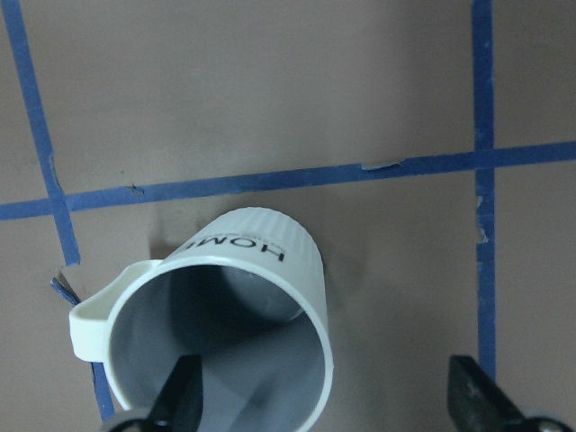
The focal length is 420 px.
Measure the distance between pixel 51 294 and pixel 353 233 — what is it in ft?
0.62

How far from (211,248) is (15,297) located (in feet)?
0.60

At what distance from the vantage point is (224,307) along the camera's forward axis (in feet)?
0.82

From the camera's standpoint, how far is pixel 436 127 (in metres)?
0.22

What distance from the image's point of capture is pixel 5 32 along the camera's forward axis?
0.22 m

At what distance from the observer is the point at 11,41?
224 mm

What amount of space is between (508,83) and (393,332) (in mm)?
149

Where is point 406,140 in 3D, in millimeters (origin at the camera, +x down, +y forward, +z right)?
(-41, 221, 61)

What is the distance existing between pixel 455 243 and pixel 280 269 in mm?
124

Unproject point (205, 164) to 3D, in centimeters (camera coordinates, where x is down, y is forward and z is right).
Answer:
(-3.0, 23.2, -4.7)

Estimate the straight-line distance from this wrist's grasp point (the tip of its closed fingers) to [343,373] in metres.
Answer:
0.10

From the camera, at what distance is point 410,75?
0.21 m

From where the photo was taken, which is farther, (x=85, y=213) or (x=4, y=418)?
(x=4, y=418)

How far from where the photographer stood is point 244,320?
249mm

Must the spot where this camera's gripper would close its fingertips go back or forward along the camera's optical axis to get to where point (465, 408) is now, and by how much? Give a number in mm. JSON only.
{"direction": "back", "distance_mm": 29}

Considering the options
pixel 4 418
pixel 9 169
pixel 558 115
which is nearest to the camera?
pixel 558 115

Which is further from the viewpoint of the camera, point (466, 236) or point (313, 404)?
point (466, 236)

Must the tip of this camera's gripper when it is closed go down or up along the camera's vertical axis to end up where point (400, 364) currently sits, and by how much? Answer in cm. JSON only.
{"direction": "down", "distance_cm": 3.1}

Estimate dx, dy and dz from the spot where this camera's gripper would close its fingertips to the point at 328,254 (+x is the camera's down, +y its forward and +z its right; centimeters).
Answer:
(-3.7, 7.8, 0.9)

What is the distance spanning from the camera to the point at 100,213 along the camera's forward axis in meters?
0.24

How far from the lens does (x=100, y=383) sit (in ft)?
0.89

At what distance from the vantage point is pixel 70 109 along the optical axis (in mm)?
230

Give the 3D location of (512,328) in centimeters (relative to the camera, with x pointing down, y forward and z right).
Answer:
(6.4, 24.1, 12.8)

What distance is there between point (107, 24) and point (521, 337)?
288mm

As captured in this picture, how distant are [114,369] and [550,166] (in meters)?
0.23

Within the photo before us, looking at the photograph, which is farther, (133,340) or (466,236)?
(466,236)

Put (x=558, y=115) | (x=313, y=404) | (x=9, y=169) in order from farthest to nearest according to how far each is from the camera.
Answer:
(x=9, y=169) → (x=558, y=115) → (x=313, y=404)
